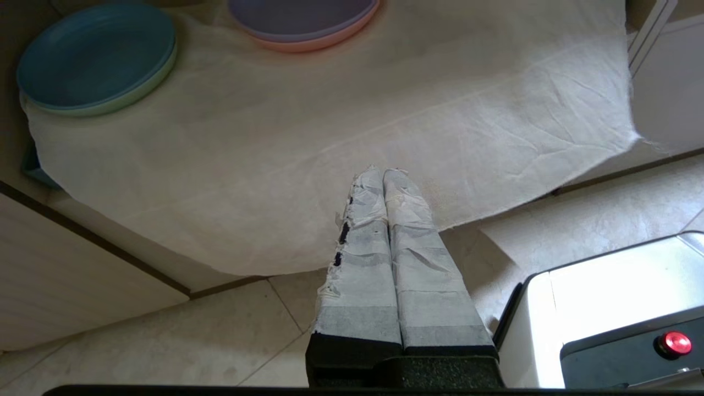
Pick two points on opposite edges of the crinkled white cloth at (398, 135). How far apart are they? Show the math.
Real size ~ 74.7 cm
Edge pixels: (37, 145), (634, 129)
Size in the image = sqrt((634 - 37)**2 + (145 - 129)**2) = 597 px
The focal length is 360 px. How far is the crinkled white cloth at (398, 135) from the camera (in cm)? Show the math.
Distance = focal length * real size / size in the image = 360 * 74.7 / 597 = 45.0 cm
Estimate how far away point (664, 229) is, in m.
0.72
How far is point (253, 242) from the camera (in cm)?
46.3
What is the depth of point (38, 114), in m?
0.42
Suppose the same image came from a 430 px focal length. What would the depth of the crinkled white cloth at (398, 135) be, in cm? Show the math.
Distance = focal length * real size / size in the image = 430 * 74.7 / 597 = 53.8 cm
